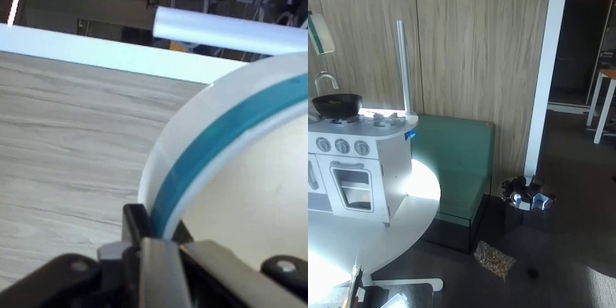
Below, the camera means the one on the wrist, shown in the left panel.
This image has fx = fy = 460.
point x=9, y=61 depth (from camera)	152.2 centimetres
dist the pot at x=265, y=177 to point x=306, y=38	25.0 centimetres
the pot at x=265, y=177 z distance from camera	19.9 centimetres
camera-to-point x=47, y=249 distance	139.7 centimetres
